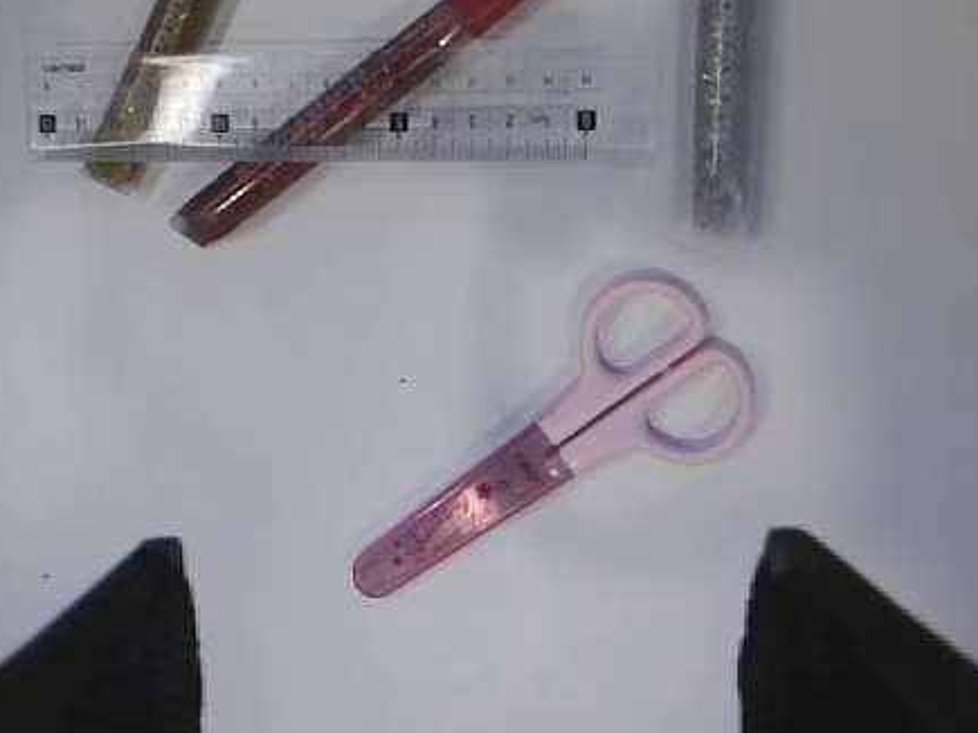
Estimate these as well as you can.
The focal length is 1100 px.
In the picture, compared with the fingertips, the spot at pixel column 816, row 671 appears lower.
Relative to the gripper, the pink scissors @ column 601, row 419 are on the right.
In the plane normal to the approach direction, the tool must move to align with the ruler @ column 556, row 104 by 28 millimetres to the right and 8 millimetres up.
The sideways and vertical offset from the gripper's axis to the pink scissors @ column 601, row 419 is 40 millimetres to the right and 71 millimetres down.
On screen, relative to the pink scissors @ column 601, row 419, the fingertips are lower.
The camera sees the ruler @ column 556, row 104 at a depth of 287 millimetres.
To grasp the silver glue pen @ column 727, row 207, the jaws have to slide right.
